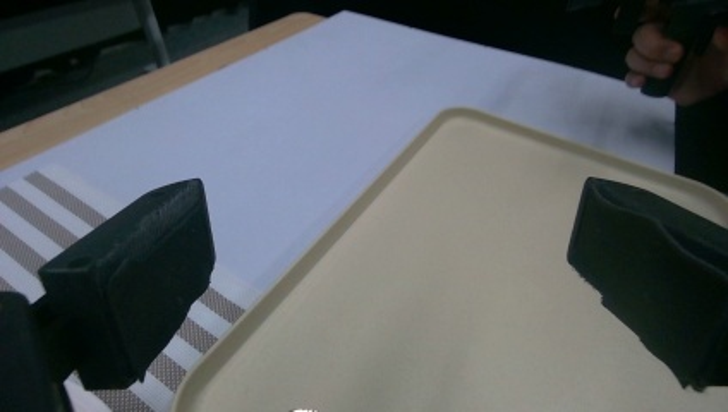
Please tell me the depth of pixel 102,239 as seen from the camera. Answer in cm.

About 6.1 centimetres from the camera.

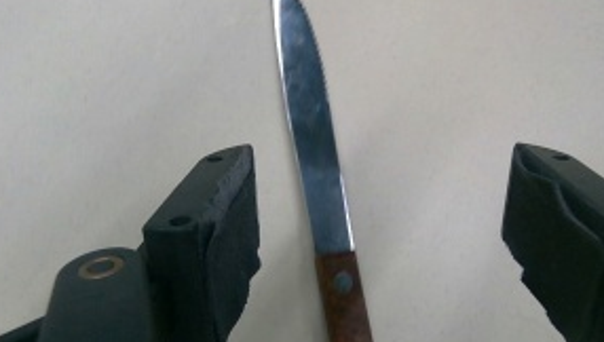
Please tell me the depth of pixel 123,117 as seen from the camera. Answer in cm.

About 15.5 centimetres from the camera.

